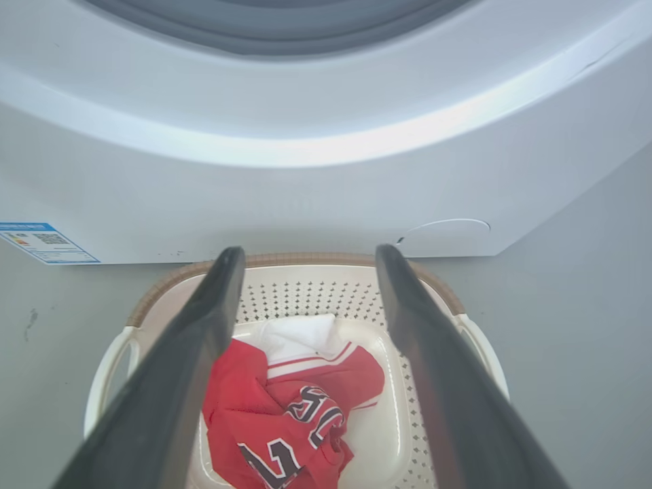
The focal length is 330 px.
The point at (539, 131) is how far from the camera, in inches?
9.7
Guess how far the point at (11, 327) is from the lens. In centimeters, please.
41.1
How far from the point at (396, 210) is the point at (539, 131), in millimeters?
138
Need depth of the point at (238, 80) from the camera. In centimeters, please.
21.8
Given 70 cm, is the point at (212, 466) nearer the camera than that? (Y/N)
Y
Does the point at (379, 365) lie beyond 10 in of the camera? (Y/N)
Y
